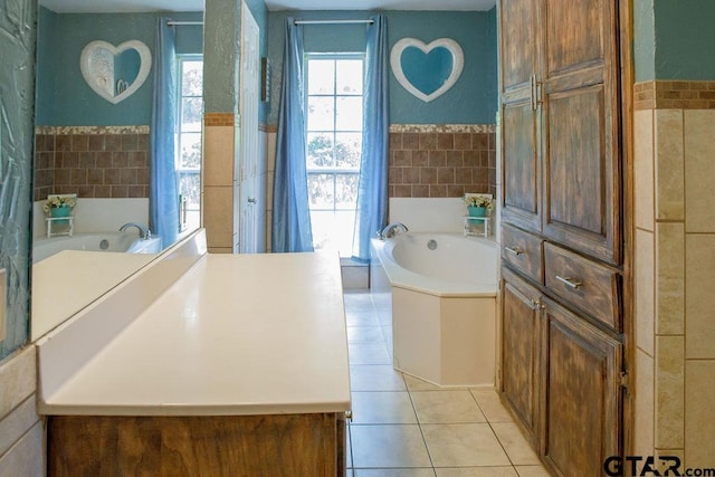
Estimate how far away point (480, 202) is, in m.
4.766
